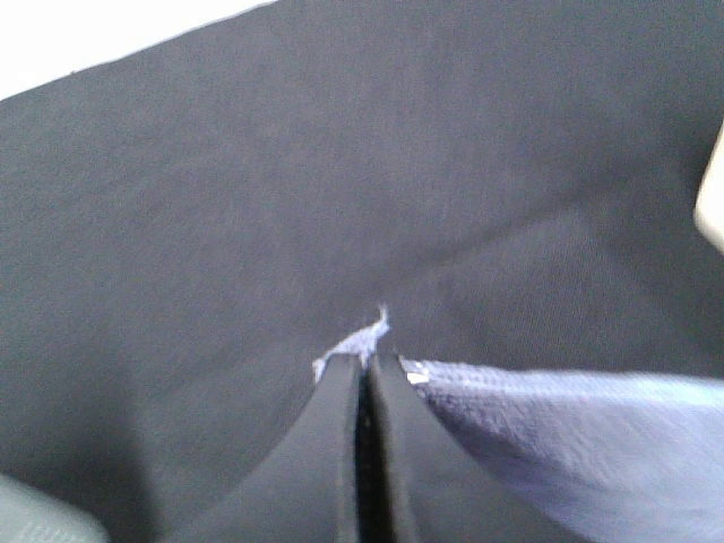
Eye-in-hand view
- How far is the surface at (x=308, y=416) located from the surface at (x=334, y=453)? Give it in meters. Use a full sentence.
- Taking depth into account, the surface at (x=308, y=416) and the surface at (x=334, y=453) are 0.011 m apart.
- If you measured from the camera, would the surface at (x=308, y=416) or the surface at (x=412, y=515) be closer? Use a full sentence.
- Measured from the camera, the closer of the surface at (x=308, y=416) and the surface at (x=412, y=515) is the surface at (x=412, y=515).
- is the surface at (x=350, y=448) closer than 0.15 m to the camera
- Yes.
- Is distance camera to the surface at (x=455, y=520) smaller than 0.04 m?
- No.
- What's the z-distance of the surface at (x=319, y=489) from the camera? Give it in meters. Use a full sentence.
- In this image, the depth of the surface at (x=319, y=489) is roughly 0.070 m.
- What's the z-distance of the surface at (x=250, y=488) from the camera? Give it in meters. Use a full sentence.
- In camera coordinates, the surface at (x=250, y=488) has a depth of 0.071 m.
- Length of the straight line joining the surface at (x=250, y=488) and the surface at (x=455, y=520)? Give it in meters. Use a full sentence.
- The vector from the surface at (x=250, y=488) to the surface at (x=455, y=520) has a length of 0.026 m.
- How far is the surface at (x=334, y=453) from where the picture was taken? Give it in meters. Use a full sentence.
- From the viewpoint of this photo, the surface at (x=334, y=453) is 0.079 m away.
